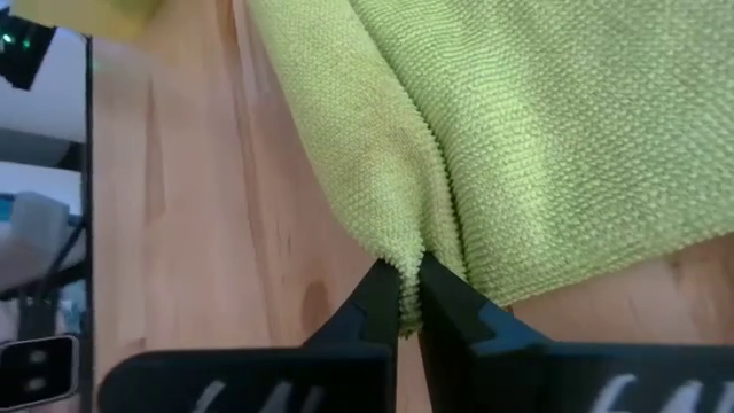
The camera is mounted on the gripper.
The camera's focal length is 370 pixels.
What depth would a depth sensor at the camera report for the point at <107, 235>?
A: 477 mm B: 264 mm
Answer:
B
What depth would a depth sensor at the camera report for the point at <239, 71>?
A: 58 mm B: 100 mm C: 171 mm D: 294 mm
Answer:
C
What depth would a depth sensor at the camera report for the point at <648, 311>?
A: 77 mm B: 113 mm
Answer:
A
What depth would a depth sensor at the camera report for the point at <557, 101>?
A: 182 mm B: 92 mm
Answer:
B
